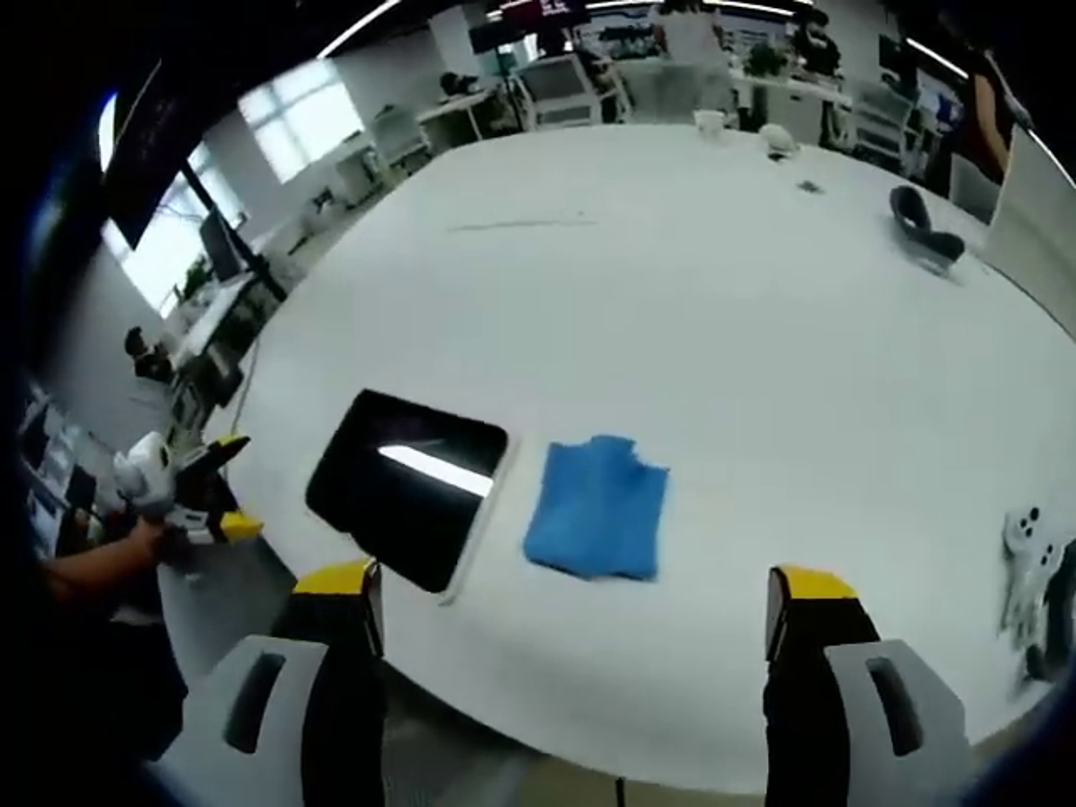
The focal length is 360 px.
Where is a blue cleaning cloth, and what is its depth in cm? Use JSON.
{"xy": [592, 528], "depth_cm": 23.2}
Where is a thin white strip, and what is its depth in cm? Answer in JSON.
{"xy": [406, 454], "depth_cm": 32.2}
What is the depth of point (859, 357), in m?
0.268
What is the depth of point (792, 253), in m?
0.363
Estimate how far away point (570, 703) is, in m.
0.188
